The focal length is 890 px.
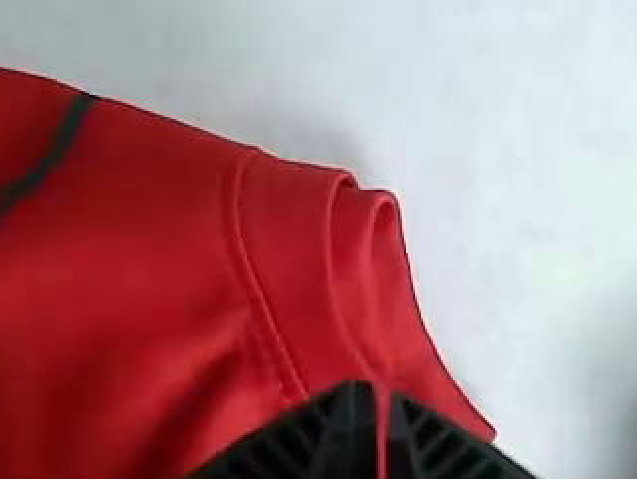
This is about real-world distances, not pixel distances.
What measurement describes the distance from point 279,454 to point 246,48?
11.0 centimetres

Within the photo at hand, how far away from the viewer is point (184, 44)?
0.199 m

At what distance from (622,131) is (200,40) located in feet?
0.314

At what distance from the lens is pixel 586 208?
199 millimetres

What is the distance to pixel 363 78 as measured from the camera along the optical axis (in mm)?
199

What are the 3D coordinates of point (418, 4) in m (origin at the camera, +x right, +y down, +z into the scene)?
(0.022, -0.052, 0.200)

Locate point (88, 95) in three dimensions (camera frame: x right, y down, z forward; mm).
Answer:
(-47, -29, 193)

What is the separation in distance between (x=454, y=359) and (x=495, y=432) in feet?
0.063

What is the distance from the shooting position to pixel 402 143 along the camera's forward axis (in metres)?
0.199

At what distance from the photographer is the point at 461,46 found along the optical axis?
0.654 ft

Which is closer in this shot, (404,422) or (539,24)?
(404,422)

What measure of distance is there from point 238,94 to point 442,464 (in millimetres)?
111

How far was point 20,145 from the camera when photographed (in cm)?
18.8

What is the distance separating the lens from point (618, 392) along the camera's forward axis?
0.653 feet

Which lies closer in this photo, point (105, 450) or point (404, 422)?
point (404, 422)

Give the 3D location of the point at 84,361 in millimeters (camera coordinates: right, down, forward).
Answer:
(-45, 24, 180)

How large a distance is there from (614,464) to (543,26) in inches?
4.01

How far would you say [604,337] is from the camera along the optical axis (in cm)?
19.9

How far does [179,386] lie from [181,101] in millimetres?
62

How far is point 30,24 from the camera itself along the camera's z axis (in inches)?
7.84
